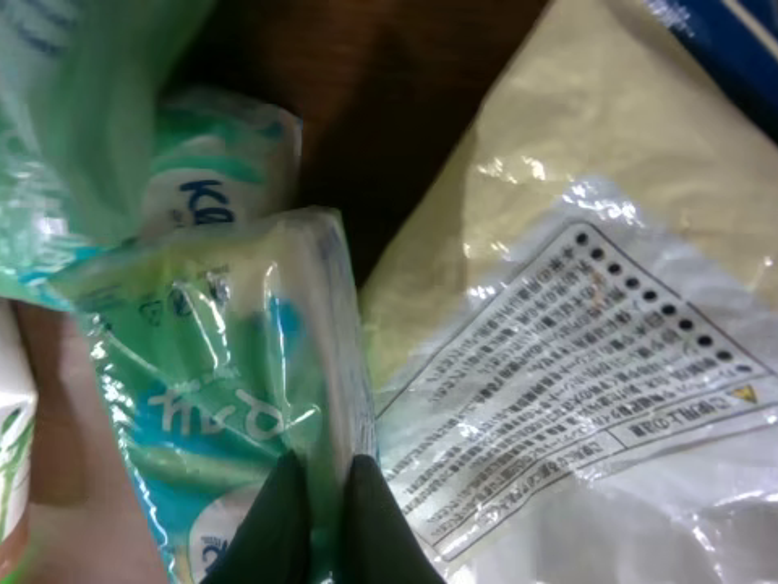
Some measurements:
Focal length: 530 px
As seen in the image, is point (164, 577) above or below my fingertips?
below
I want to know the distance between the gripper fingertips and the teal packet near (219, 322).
1.5 inches
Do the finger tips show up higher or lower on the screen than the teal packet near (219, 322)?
lower
